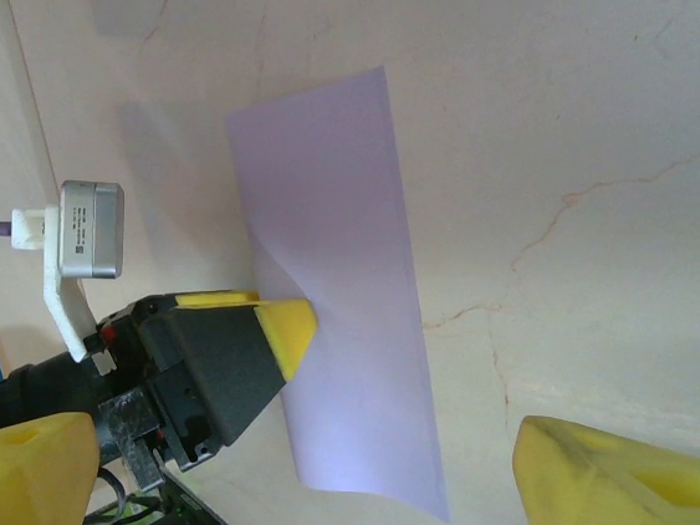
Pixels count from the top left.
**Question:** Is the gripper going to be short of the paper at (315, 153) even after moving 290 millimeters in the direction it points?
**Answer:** no

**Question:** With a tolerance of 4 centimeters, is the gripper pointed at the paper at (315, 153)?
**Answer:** yes

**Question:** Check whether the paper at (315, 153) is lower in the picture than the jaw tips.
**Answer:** no

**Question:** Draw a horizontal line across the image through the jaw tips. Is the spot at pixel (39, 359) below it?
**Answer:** no

